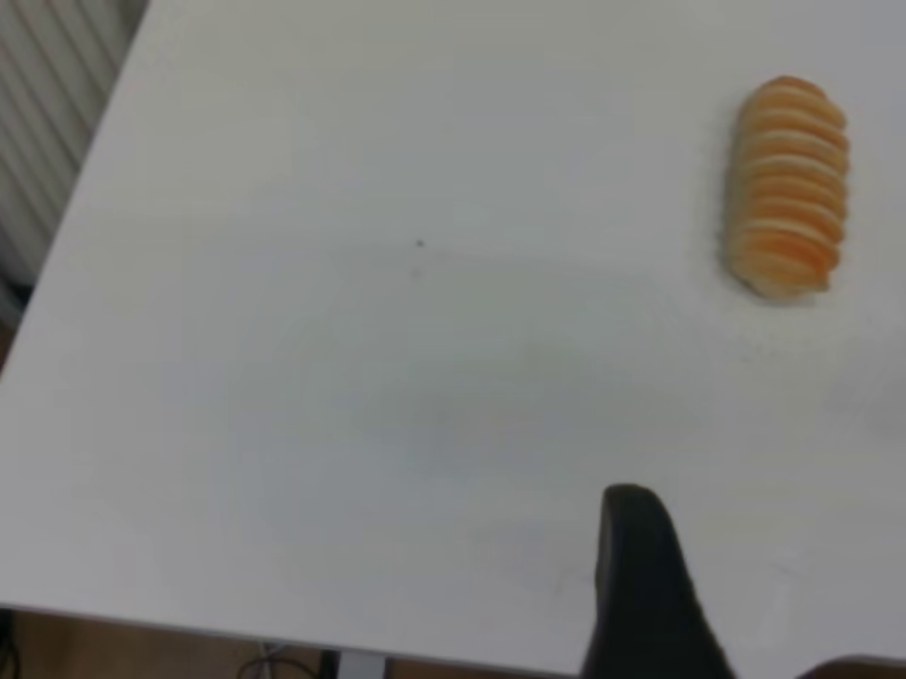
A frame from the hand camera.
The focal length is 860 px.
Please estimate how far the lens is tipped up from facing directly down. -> 28°
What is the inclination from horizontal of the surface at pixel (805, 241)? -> 16°
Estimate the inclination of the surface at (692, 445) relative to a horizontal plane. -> 0°
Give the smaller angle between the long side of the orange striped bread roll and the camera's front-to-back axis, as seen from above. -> 15°
